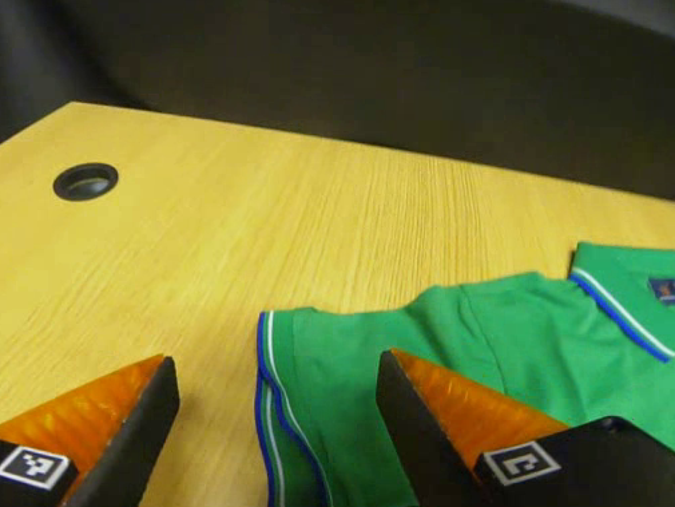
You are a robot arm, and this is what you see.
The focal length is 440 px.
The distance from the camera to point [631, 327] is 21.6 cm.
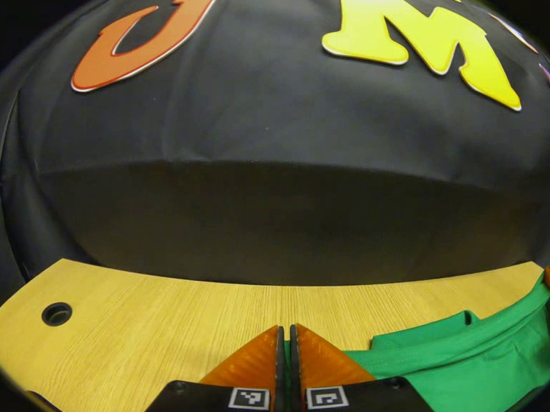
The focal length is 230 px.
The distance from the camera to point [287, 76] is 20.8 cm.
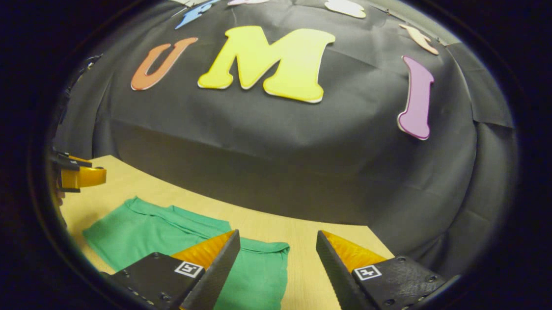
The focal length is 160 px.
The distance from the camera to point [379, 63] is 32.8 cm.
